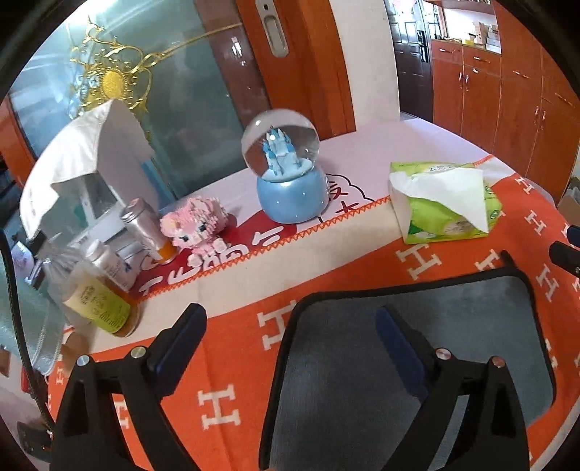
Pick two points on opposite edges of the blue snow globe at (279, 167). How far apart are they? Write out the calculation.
True size ≈ 8.3 cm
Edges: (257, 176), (317, 155)
Size in the image = √((317 − 257)² + (176 − 155)²) = 64 px
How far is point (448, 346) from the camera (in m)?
0.150
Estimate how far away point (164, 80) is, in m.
0.316
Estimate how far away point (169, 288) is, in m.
0.294
